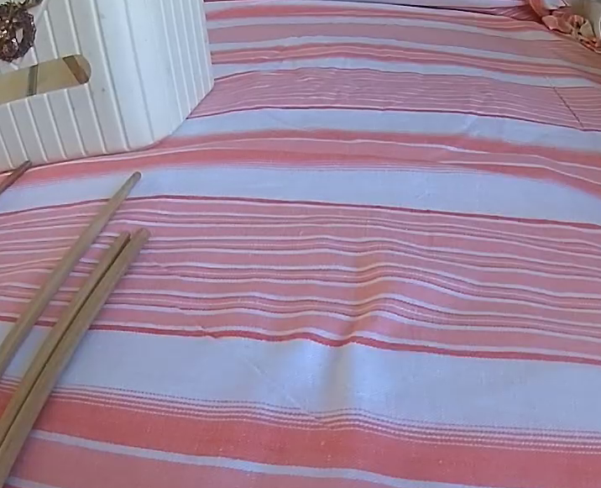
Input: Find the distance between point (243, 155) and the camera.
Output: 26.5 centimeters
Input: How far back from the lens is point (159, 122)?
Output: 29.4 centimeters
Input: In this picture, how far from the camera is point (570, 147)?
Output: 26.1 centimeters
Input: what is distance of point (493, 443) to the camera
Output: 12.3 centimeters
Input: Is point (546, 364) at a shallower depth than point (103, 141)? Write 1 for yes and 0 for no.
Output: 1
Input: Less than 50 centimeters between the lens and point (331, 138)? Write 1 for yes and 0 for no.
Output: 1
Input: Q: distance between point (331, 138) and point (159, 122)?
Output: 10.2 centimeters
